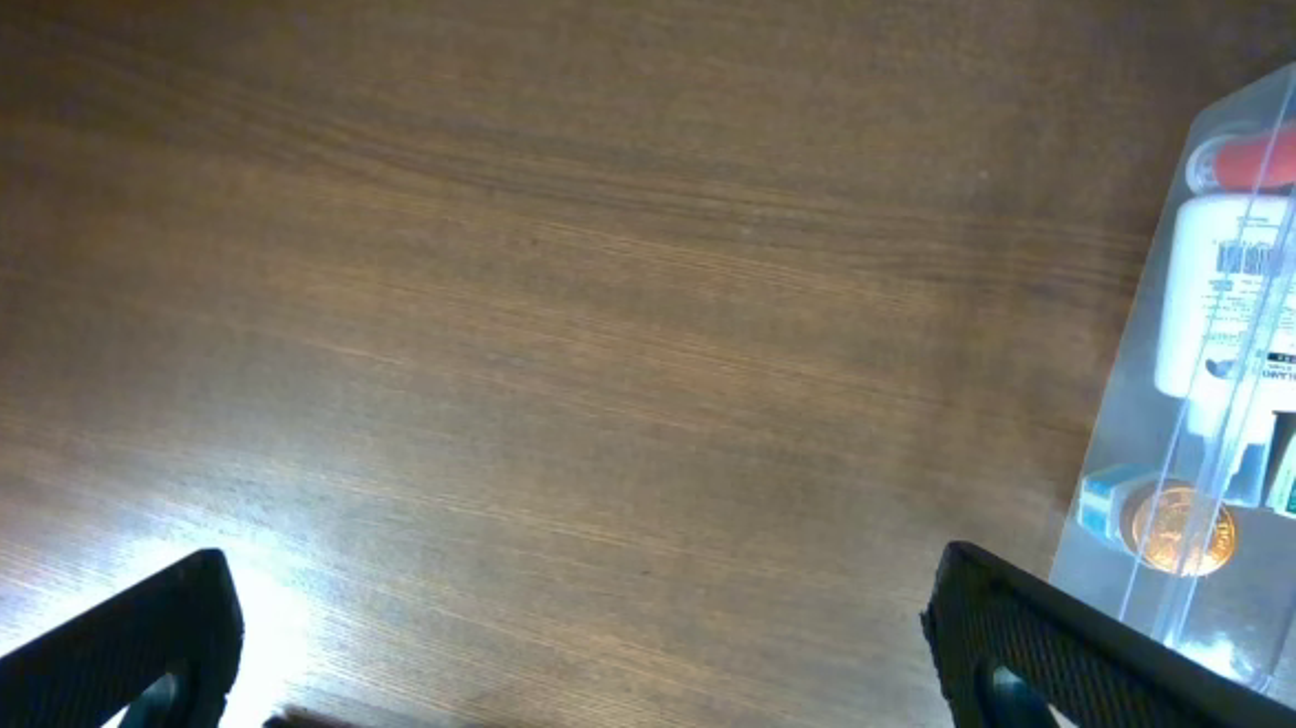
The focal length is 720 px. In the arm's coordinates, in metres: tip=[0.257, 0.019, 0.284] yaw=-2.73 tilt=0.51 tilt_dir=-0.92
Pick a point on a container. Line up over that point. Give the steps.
Container: pixel (1124, 411)
Where the gripper would land: (663, 418)
Gap right in the picture ≈ 0.230 m
Gap up in the picture ≈ 0.008 m
Picture right, in the arm's axes = (cos(yaw), sin(yaw)) = (cos(-2.73), sin(-2.73)) = (-0.916, -0.400)
Picture up, in the arm's axes = (-sin(yaw), cos(yaw)) = (0.400, -0.916)
Move = gap right × picture right + gap up × picture up = 0.230 × (-0.916, -0.400) + 0.008 × (0.400, -0.916) = (-0.207, -0.099) m
New position = tip + move = (0.257, 0.019) + (-0.207, -0.099) = (0.050, -0.080) m
Length of the move = √((-0.207)² + (-0.099)²) = 0.229 m
Already lined up (within 0.02 m)? 0.229 ≥ 0.02, so no
